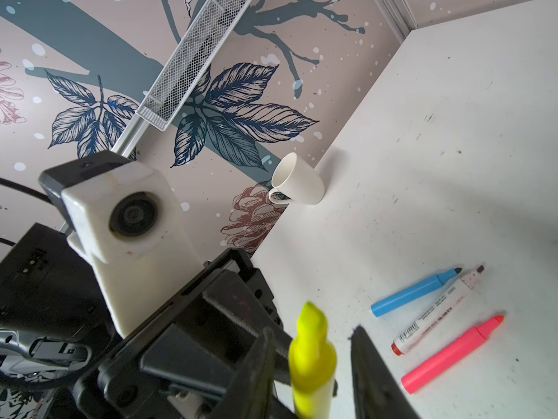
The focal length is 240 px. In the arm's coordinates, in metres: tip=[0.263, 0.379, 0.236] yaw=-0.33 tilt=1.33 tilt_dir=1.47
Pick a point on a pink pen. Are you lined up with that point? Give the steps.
Pink pen: pixel (474, 337)
Where the gripper would land if lowered vertically: (484, 407)
Offset right in the picture ≈ 0.017 m (as if seen from straight overhead; perspective puts the point's pixel left of the landing spot)
Offset up in the picture ≈ 0.047 m
Picture right, in the arm's axes = (cos(yaw), sin(yaw)) = (cos(-0.33), sin(-0.33)) = (0.946, -0.324)
Picture up, in the arm's axes = (-sin(yaw), cos(yaw)) = (0.324, 0.946)
Move = offset right × picture right + offset up × picture up = 0.017 × (0.946, -0.324) + 0.047 × (0.324, 0.946) = (0.031, 0.039) m
New position = tip + move = (0.263, 0.379) + (0.031, 0.039) = (0.294, 0.418) m
Length of the move = √(0.031² + 0.039²) = 0.050 m
Lined up (within 0.02 m)? 0.050 ≥ 0.02, so no
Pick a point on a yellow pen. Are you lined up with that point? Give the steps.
Yellow pen: pixel (311, 350)
Where the gripper would land if lowered vertically: (484, 407)
Offset right in the picture ≈ 0.017 m (as if seen from straight overhead; perspective puts the point's pixel left of the landing spot)
Offset up in the picture ≈ -0.011 m (as if seen from straight overhead; perspective puts the point's pixel above the landing spot)
Picture right, in the arm's axes = (cos(yaw), sin(yaw)) = (cos(-0.33), sin(-0.33)) = (0.946, -0.324)
Picture up, in the arm's axes = (-sin(yaw), cos(yaw)) = (0.324, 0.946)
Move = offset right × picture right + offset up × picture up = 0.017 × (0.946, -0.324) + (-0.011) × (0.324, 0.946) = (0.013, -0.016) m
New position = tip + move = (0.263, 0.379) + (0.013, -0.016) = (0.276, 0.363) m
Length of the move = √(0.013² + (-0.016)²) = 0.021 m
Lined up (within 0.02 m)? 0.021 ≥ 0.02, so no
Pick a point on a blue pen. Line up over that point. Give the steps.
Blue pen: pixel (426, 286)
Where the gripper would land if lowered vertically: (484, 407)
Offset right in the picture ≈ -0.011 m
Offset up in the picture ≈ 0.104 m
Picture right, in the arm's axes = (cos(yaw), sin(yaw)) = (cos(-0.33), sin(-0.33)) = (0.946, -0.324)
Picture up, in the arm's axes = (-sin(yaw), cos(yaw)) = (0.324, 0.946)
Move = offset right × picture right + offset up × picture up = -0.011 × (0.946, -0.324) + 0.104 × (0.324, 0.946) = (0.023, 0.102) m
New position = tip + move = (0.263, 0.379) + (0.023, 0.102) = (0.286, 0.481) m
Length of the move = √(0.023² + 0.102²) = 0.105 m
Already lined up (within 0.02 m)? 0.105 ≥ 0.02, so no
